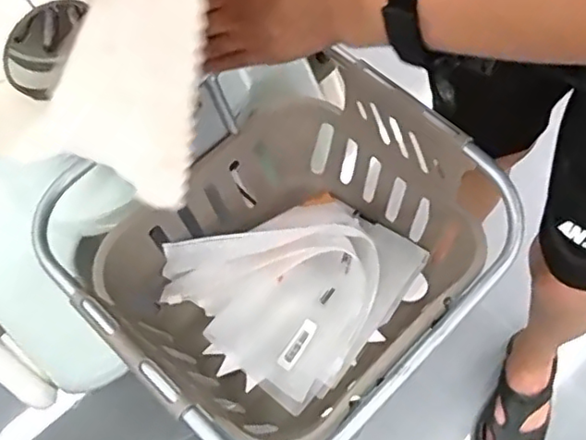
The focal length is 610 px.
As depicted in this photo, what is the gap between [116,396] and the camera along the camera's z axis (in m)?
1.002

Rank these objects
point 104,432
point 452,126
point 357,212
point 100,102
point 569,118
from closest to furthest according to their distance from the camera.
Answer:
1. point 100,102
2. point 452,126
3. point 569,118
4. point 357,212
5. point 104,432

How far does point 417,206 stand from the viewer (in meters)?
0.564

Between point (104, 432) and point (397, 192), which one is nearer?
point (397, 192)

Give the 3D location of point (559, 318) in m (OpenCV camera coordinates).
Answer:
(0.329, 0.122, 0.753)

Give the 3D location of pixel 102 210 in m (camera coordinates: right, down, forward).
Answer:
(-0.179, -0.009, 0.572)

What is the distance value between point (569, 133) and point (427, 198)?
14.2cm

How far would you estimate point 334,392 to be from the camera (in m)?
0.534

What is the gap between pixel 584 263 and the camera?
22.92 inches

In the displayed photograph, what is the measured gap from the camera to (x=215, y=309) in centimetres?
58.2

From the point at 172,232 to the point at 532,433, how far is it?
27.01 inches

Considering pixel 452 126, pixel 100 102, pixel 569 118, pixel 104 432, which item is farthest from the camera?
pixel 104 432

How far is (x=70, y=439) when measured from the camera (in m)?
0.973

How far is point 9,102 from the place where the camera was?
0.421 meters

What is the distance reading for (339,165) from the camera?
620 millimetres

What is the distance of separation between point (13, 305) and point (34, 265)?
6.1cm

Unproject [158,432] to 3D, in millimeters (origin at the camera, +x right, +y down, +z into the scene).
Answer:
(-217, 342, 983)

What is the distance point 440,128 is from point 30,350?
50.8 centimetres

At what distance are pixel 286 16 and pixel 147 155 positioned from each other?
139 mm

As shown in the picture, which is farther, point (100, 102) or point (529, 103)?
point (529, 103)

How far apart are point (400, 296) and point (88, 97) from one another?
1.069 ft

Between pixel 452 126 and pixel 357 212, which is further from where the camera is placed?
pixel 357 212

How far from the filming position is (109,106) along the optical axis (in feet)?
1.252
